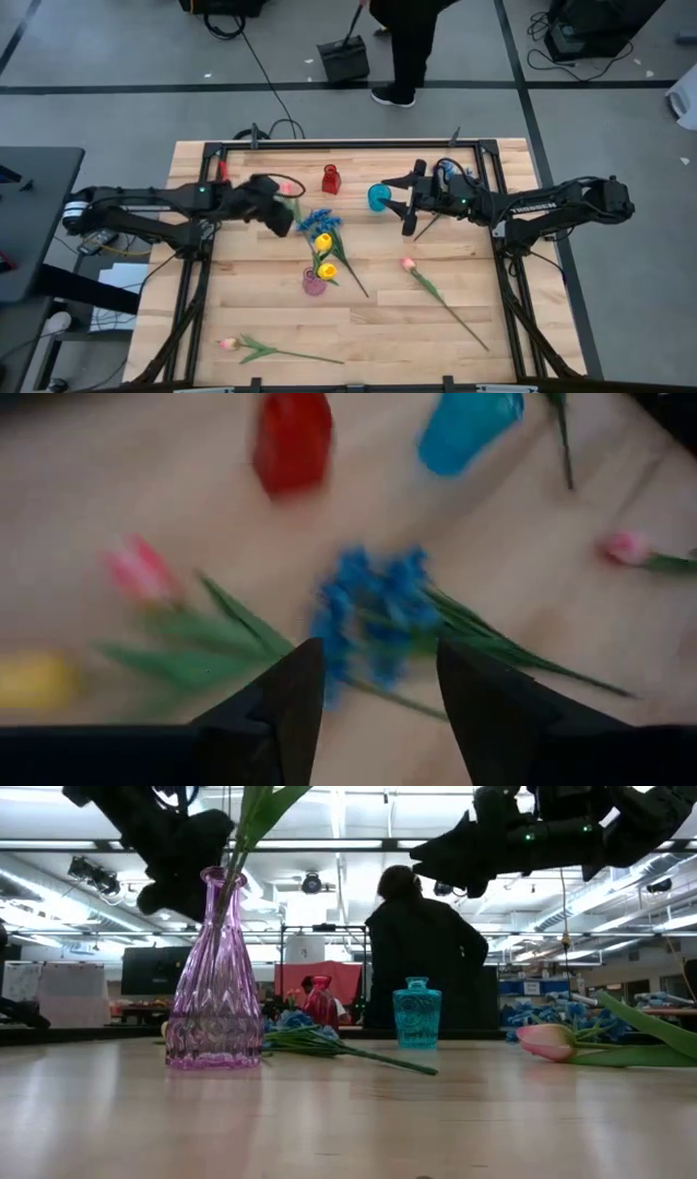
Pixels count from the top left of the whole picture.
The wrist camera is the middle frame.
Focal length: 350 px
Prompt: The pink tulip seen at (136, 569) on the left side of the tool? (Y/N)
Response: Y

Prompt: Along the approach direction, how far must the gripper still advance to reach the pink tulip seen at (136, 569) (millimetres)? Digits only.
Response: 125

